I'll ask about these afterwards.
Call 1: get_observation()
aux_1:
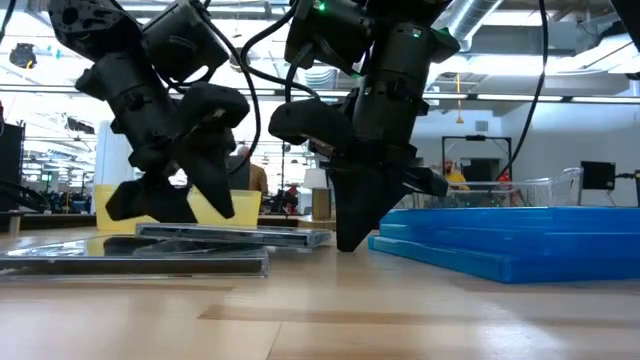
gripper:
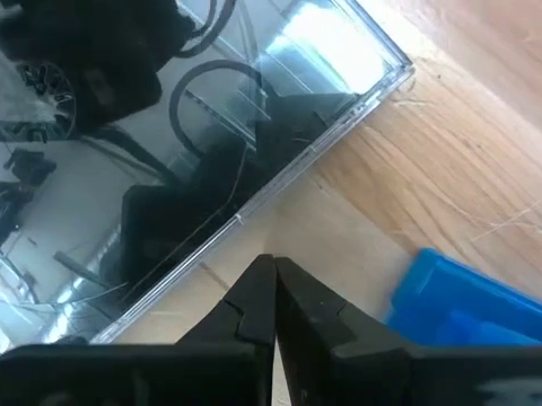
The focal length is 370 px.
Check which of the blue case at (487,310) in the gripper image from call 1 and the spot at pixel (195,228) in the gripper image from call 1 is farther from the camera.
I think the spot at pixel (195,228) in the gripper image from call 1.
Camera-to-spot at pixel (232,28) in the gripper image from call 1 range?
Its depth is about 4.2 inches.
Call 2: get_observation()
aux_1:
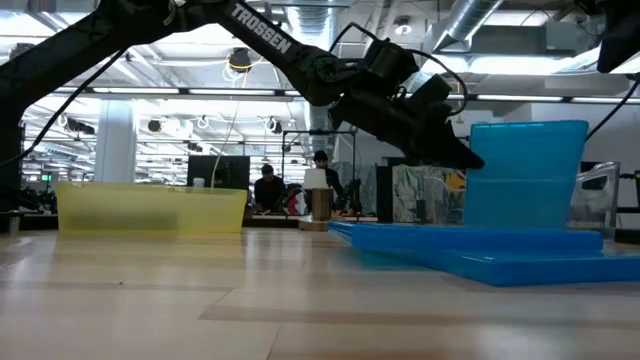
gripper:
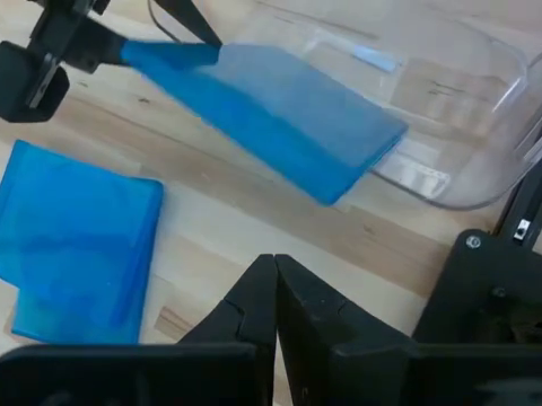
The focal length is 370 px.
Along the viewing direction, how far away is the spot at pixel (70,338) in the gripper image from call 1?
5.2 inches from the camera.
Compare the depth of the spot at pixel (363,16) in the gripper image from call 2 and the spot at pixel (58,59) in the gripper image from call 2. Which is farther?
It's the spot at pixel (363,16) in the gripper image from call 2.
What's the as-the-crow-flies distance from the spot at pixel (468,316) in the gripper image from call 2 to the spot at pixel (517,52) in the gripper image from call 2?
My estimate is 8.2 inches.
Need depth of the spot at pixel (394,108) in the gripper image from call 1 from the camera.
Approximately 3.9 inches.
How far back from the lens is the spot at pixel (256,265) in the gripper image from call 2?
3.8 inches from the camera.
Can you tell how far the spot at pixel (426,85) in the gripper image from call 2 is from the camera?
The camera is 12.1 inches from the spot at pixel (426,85) in the gripper image from call 2.
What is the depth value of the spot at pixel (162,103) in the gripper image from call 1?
About 4.5 inches.
